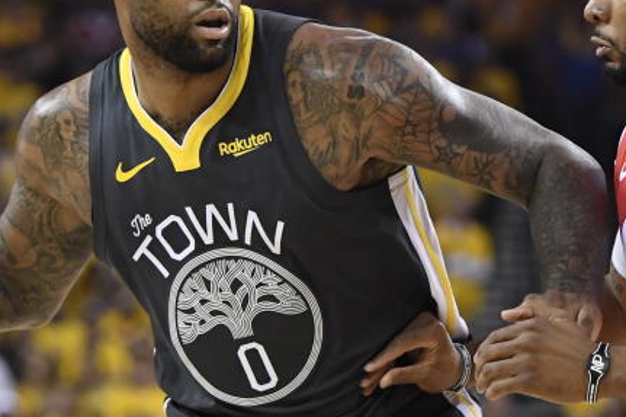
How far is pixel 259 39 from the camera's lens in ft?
28.5

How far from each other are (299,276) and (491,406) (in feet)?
50.0

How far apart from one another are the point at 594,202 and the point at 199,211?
3.02 ft

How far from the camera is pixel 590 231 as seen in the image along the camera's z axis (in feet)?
26.6

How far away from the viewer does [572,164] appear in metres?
8.31

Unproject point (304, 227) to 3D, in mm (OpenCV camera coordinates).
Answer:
(-20, 42, 8336)

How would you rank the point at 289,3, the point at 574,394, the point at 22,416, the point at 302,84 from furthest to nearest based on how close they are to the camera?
the point at 289,3, the point at 22,416, the point at 302,84, the point at 574,394

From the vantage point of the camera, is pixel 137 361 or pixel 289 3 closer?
pixel 137 361

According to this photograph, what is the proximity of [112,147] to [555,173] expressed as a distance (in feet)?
3.70

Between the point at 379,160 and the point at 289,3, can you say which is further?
the point at 289,3

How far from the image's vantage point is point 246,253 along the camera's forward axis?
331 inches

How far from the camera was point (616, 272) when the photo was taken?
844cm

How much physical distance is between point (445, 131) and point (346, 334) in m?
0.57

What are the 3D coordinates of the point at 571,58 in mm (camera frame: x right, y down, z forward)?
(2253, -1303, 32339)

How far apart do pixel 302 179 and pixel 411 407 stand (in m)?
0.68

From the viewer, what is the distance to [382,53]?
27.4 feet

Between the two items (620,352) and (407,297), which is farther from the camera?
(407,297)

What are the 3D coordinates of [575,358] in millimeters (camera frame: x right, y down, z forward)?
(513, 292, 7231)

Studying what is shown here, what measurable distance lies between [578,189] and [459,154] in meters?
0.28

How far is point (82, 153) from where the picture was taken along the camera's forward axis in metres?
8.95

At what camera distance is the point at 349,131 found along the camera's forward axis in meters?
8.27

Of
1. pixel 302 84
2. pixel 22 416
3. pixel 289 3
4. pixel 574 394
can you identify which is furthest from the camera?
pixel 289 3

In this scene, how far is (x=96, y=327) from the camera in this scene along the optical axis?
25208 millimetres
